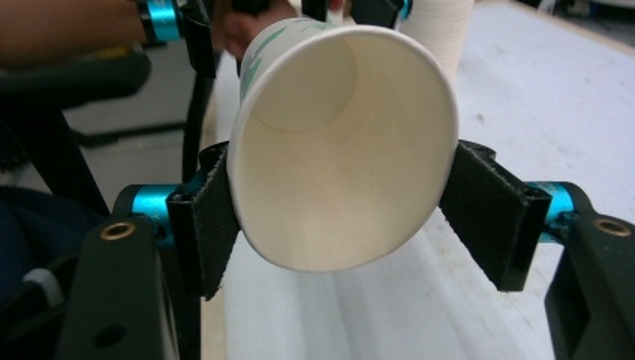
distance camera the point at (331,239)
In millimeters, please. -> 102 mm
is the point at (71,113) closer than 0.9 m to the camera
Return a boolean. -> False
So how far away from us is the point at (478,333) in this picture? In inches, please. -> 7.0 in
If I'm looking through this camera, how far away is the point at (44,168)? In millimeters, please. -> 403 mm
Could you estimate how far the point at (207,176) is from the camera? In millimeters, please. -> 77 mm
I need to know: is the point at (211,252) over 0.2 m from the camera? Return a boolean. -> False
